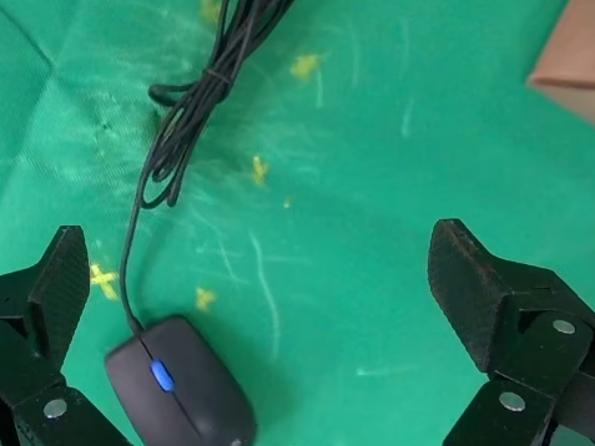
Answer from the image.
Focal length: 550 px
how far is it point 401,157 to point 539,427
Use cm. -> 25.4
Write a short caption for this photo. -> A dark wired mouse with a blue scroll wheel lies on a green surface between two black gripper fingers.
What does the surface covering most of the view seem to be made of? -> Fabric or a cloth-like sheet
Say the depth of point 401,157. Use cm. -> 32.6
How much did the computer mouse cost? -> Can't tell from the photo
